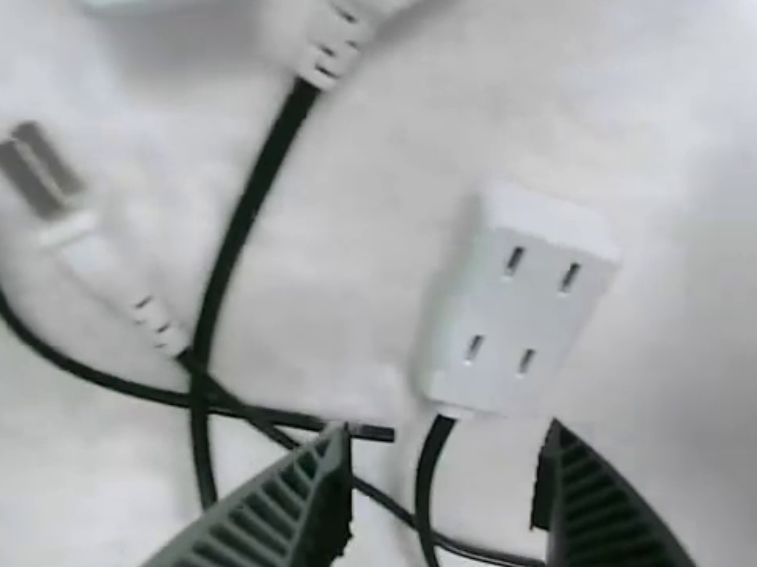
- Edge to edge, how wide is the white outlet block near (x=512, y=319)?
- About 34 mm.
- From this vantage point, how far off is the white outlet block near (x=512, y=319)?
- About 154 mm.
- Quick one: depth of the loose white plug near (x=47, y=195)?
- About 138 mm.
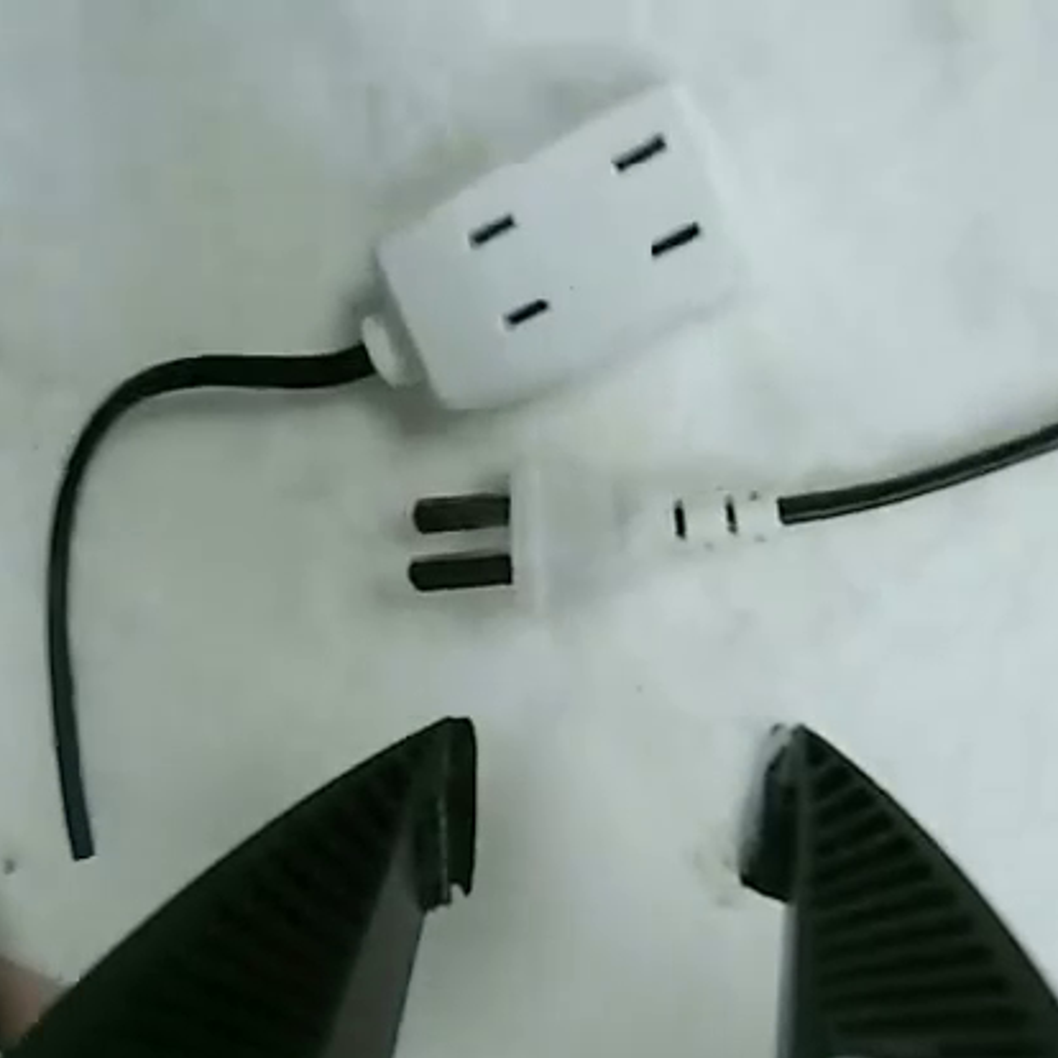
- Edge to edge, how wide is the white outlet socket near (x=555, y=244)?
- About 32 mm.
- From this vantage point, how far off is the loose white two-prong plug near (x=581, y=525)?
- About 184 mm.
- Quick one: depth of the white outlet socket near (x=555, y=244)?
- About 167 mm.
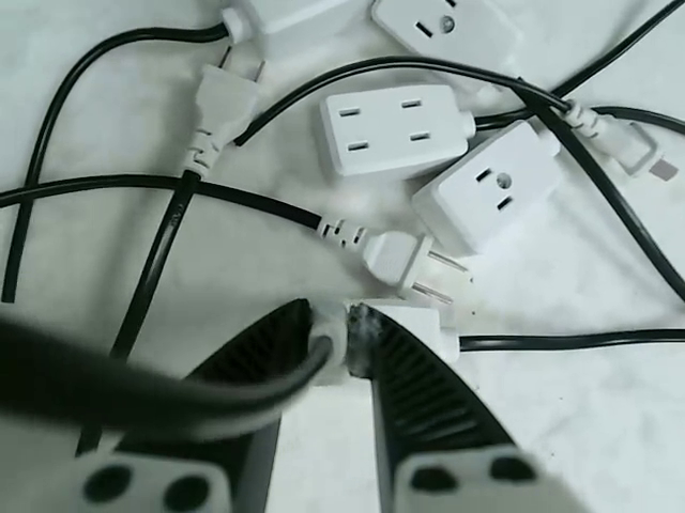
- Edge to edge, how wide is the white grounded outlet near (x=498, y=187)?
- About 28 mm.
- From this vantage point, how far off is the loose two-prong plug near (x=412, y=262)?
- About 176 mm.
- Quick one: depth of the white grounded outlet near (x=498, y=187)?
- About 175 mm.
